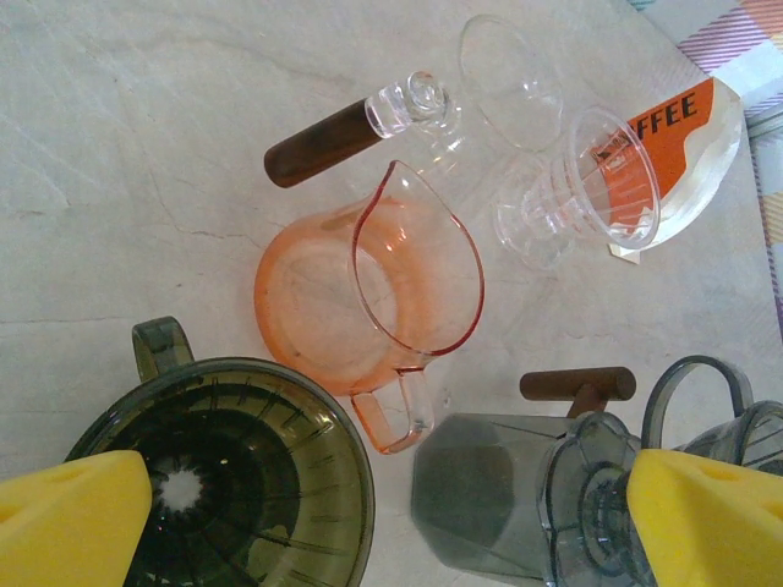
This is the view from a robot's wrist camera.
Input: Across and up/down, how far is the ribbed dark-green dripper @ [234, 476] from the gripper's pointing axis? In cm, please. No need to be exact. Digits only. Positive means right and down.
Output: (-7, 9)
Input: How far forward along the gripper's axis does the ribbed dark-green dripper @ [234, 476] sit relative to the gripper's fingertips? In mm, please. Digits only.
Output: 85
